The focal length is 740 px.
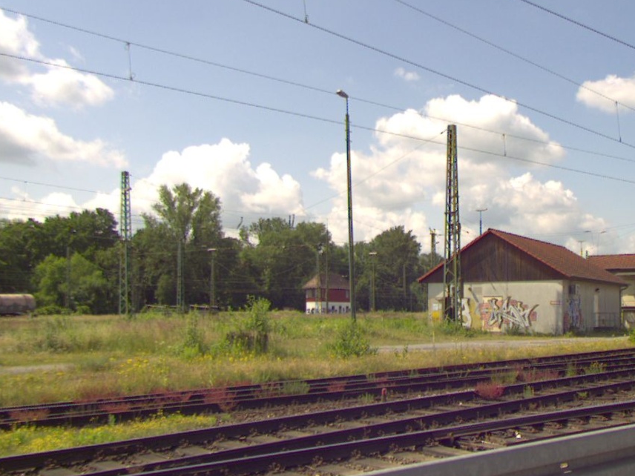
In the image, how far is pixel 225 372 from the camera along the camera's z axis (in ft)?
55.3

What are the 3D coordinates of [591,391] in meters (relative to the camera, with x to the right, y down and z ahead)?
(5.54, 2.97, 14.30)

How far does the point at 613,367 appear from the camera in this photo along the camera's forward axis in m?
20.5

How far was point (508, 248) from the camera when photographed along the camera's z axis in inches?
1778

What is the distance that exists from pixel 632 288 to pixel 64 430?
56458mm

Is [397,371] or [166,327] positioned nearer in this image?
[397,371]

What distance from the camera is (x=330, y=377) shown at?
58.2ft

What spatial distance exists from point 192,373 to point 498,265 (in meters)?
32.0

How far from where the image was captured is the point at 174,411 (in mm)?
12630

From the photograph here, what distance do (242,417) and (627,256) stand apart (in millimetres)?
55149

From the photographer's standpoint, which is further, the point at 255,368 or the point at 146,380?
the point at 255,368

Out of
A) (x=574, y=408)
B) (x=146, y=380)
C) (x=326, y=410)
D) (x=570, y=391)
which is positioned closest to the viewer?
(x=574, y=408)

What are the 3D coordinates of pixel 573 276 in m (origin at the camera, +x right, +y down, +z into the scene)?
(15.31, 2.22, 42.78)

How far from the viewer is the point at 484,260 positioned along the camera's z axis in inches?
1813

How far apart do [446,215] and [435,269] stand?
5025 millimetres

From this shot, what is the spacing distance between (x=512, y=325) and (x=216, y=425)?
36.0m

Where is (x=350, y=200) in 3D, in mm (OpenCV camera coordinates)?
(1826, -1904, 39448)

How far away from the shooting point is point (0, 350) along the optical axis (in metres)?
26.7

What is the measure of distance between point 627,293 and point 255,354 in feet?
153

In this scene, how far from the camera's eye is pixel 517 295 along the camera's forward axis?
44.6 meters

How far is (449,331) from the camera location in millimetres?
42480

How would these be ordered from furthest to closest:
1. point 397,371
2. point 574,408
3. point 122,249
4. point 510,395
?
point 122,249 > point 397,371 > point 510,395 > point 574,408
